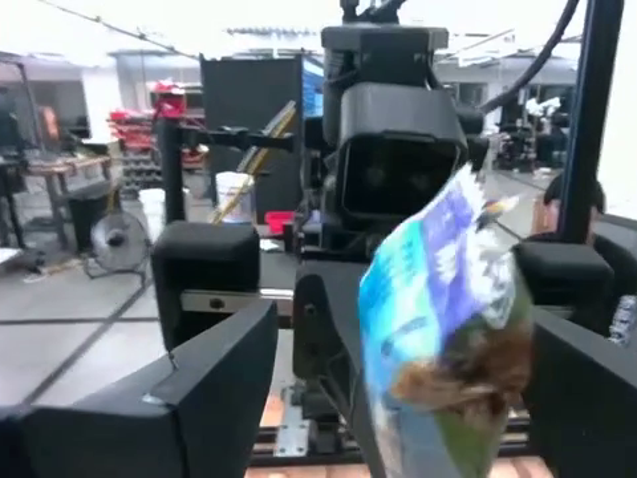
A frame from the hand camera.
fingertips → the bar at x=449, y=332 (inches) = 1.6
